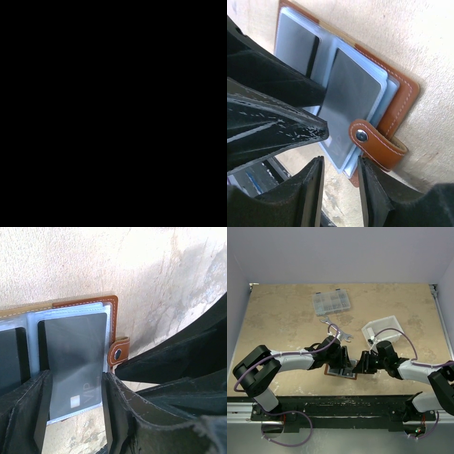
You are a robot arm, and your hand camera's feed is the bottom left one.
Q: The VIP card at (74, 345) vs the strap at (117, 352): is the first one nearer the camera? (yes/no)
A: yes
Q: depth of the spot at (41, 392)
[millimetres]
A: 109 millimetres
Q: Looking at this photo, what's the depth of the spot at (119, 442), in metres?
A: 0.080 metres
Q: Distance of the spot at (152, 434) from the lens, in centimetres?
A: 4.5 centimetres
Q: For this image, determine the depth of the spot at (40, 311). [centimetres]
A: 12.9 centimetres
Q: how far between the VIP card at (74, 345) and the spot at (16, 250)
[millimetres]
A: 74 millimetres
